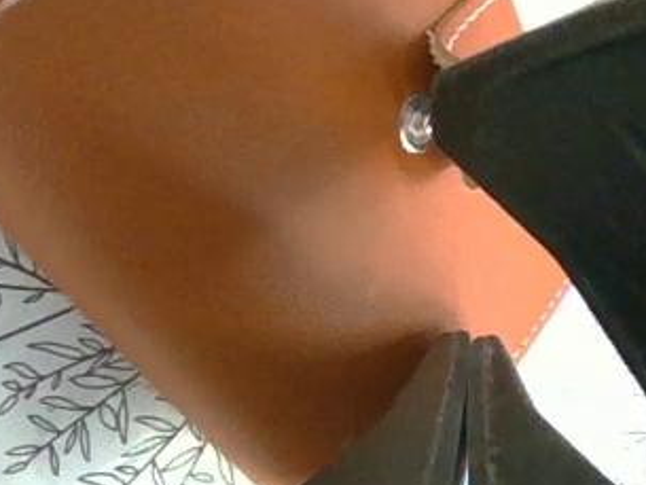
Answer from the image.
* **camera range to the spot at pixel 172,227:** 11.3 cm
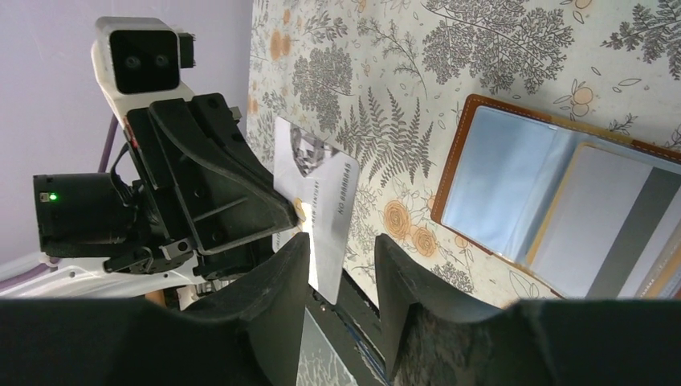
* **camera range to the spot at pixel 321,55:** 43.3 cm
